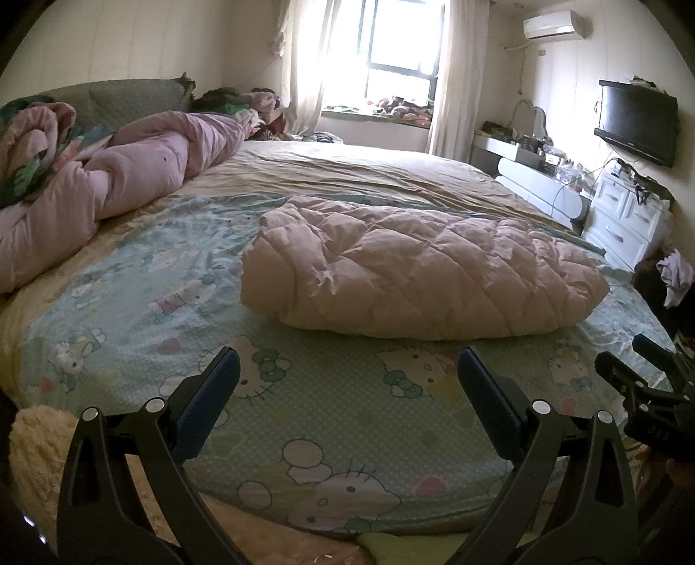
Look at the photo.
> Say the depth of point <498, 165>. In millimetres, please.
It's 2069 mm away.
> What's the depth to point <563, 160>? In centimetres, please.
150.9 cm.
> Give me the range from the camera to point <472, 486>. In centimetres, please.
16.1 cm or so.
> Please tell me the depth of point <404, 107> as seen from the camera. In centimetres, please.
About 242.3 cm.
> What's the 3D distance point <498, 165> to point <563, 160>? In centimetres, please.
Just about 67.2 cm.
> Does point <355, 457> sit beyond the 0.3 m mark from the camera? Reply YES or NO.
NO.
